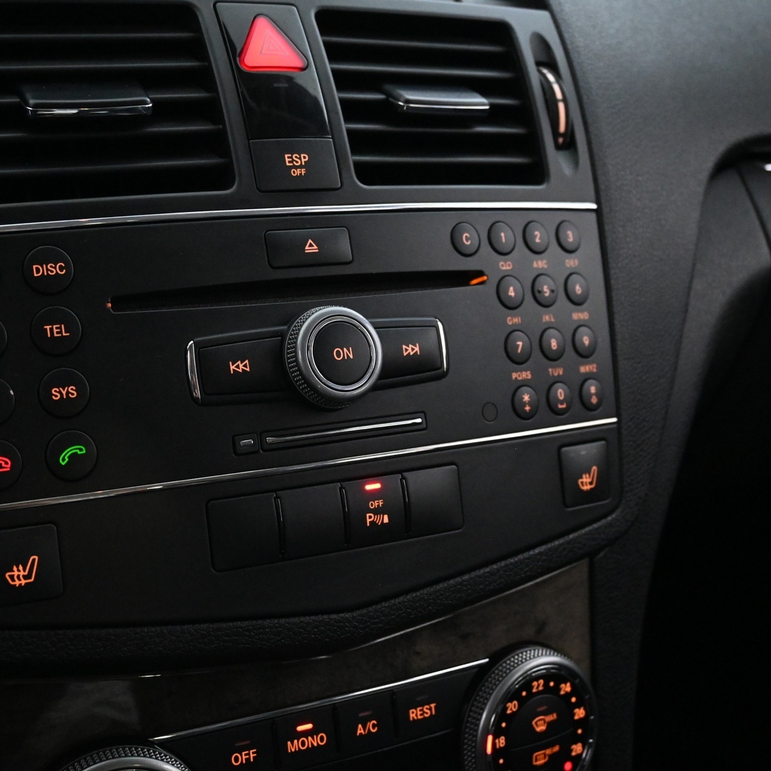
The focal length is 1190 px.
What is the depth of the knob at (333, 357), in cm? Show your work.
Edges: (333, 305), (333, 408)
True size ≈ 3.1 cm
Size in the image = 408 - 305 = 103 px
Distance from the camera = focal length × true size / size in the image = 1190 × 3.1 / 103 = 35.8 cm
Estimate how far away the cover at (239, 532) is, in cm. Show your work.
Edges: (208, 536), (278, 526)
True size ≈ 2.1 cm
Size in the image = √((278 - 208)² + (536 - 526)²) = 71 px
Distance from the camera = focal length × true size / size in the image = 1190 × 2.1 / 71 = 35.2 cm
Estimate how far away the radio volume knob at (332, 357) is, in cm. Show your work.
Edges: (332, 305), (332, 409)
True size ≈ 3.1 cm
Size in the image = 409 - 305 = 104 px
Distance from the camera = focal length × true size / size in the image = 1190 × 3.1 / 104 = 35.5 cm
